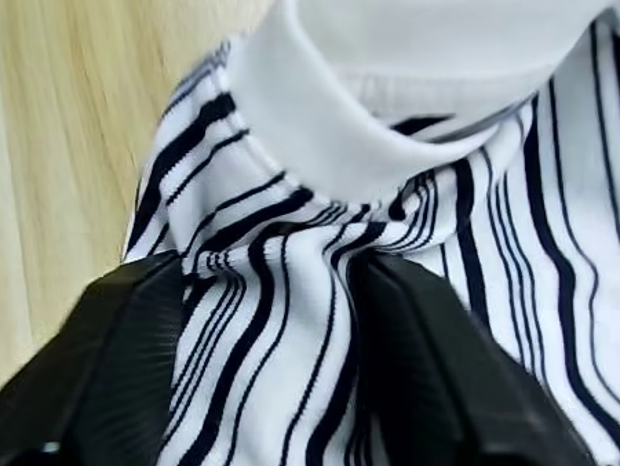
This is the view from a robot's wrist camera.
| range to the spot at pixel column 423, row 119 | 3 inches. |
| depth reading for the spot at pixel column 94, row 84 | 4 inches. |
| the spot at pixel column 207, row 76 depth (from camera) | 3 inches. |
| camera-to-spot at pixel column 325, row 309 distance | 3 inches. |
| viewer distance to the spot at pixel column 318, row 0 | 3 inches. |
